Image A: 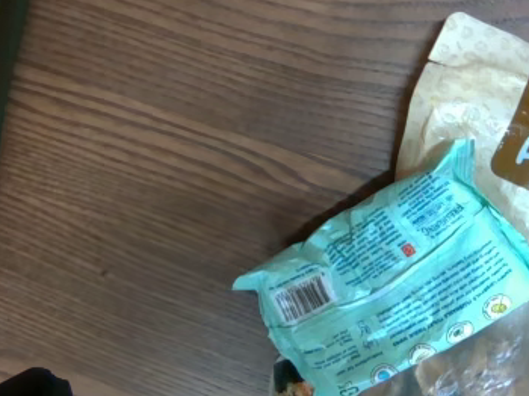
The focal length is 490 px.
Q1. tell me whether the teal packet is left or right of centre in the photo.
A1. right

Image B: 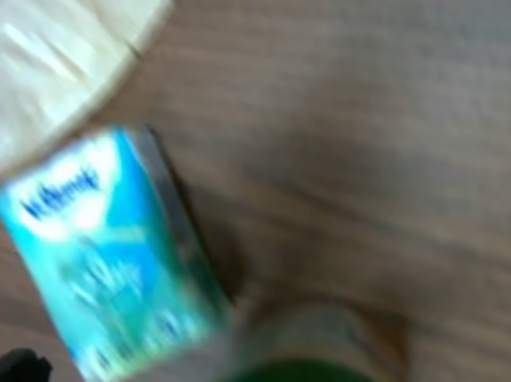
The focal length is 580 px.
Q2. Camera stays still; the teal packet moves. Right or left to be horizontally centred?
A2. right

